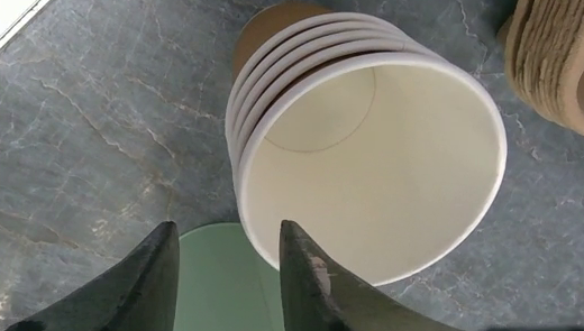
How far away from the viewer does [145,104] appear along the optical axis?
0.279m

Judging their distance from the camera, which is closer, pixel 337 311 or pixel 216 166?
pixel 337 311

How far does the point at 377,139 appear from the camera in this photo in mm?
227

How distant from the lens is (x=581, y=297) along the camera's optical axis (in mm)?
461

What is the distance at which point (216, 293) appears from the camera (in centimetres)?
27.3

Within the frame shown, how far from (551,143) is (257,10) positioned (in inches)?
9.14

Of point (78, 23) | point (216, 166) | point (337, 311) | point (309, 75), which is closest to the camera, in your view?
point (337, 311)

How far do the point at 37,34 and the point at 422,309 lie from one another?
1.177ft

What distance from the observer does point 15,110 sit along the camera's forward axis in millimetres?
262

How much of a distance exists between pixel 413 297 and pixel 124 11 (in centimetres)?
31.5

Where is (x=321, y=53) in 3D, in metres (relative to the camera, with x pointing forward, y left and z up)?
(0.151, -0.009, 0.034)

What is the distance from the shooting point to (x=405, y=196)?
7.85 inches

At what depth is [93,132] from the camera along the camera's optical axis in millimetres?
280

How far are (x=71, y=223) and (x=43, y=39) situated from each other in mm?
122

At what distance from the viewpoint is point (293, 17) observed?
23.7 cm

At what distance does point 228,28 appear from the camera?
269mm

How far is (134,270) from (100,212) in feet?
0.753

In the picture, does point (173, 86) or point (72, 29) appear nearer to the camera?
point (72, 29)

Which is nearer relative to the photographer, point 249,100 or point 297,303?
point 297,303

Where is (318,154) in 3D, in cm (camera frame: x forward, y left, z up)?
(24.9, -1.3, 0.6)

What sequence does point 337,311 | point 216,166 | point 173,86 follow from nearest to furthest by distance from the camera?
1. point 337,311
2. point 173,86
3. point 216,166

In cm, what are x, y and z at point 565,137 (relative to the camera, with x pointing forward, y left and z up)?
(36.3, -18.9, 2.0)
